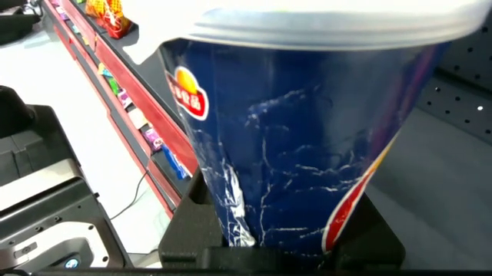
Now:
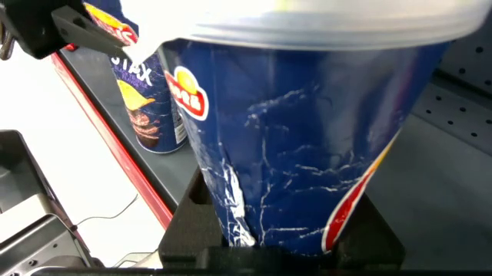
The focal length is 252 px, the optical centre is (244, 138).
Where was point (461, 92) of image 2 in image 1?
[457, 85]
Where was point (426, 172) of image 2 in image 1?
[428, 150]
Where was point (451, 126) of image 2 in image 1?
[448, 116]
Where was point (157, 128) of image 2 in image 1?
hidden
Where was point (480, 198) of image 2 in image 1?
[474, 172]
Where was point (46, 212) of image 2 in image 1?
[75, 175]
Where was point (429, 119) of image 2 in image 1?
[430, 111]
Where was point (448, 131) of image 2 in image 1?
[446, 121]
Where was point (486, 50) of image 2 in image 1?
[476, 48]
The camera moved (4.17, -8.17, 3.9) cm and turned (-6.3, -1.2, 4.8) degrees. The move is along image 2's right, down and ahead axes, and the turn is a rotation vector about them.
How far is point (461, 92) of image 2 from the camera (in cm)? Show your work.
Same point in image 1: (457, 85)
Lens distortion: small
Without the rotation = (457, 85) rotated by (6.3, 1.2, -4.8) degrees = (467, 35)
Shift in y = 35 - 92 = -57 px
Pixels from centre = 35 - 138 = -103 px
Depth = (focal length × move down - pixels from centre × move ahead) / shift = (252 × (-8.17) - (-103) × 3.9) / (-57) = (-2058.84 - (-401.7)) / (-57) = -1657.14 / (-57) = 29.1 cm
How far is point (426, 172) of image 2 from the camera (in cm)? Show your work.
Same point in image 1: (428, 150)
Lens distortion: small
Without the rotation = (428, 150) rotated by (6.3, 1.2, -4.8) degrees = (436, 106)
Shift in y = 106 - 172 = -66 px
Pixels from centre = 106 - 138 = -32 px
Depth = (focal length × move down - pixels from centre × move ahead) / shift = (252 × (-8.17) - (-32) × 3.9) / (-66) = (-2058.84 - (-124.8)) / (-66) = -1934.04 / (-66) = 29.3 cm
